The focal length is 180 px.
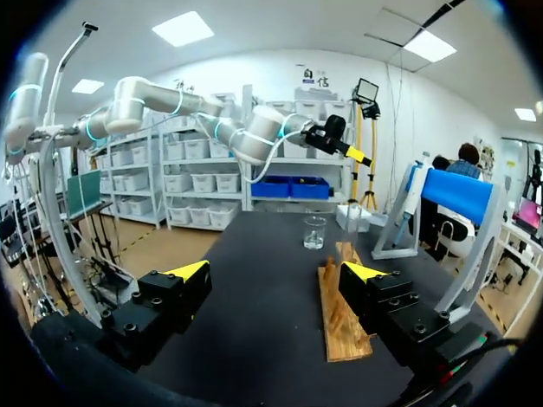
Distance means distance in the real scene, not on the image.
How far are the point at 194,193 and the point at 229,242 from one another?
179.4 cm

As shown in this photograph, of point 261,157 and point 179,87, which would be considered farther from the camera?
point 179,87

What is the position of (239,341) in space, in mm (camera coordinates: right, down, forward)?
(-52, 220, 226)

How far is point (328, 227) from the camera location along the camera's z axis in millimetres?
665

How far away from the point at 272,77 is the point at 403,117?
2.044 metres

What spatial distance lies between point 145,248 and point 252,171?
64.22 inches

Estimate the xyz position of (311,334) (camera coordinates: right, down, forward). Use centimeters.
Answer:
(6.3, 21.6, 23.8)

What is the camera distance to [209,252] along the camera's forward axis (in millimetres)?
495

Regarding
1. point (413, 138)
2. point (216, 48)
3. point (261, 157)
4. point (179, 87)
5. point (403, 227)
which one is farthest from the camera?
point (179, 87)

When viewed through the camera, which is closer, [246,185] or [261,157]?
[261,157]

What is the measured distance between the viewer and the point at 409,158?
7.079 ft

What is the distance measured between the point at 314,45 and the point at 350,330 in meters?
2.907

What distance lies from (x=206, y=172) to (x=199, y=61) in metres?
1.864

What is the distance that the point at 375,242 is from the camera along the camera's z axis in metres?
0.526

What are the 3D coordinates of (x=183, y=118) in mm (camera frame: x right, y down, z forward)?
(-1111, -1056, 1914)

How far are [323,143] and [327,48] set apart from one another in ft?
8.355

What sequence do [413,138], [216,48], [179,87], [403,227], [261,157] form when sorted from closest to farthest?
[403,227] < [261,157] < [216,48] < [413,138] < [179,87]

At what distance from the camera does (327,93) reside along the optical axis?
2083mm

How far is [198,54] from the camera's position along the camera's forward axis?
193.1cm

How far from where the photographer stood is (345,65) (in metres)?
1.922

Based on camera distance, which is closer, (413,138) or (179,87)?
(413,138)

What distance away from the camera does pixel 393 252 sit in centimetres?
43.3

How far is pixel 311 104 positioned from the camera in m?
1.729
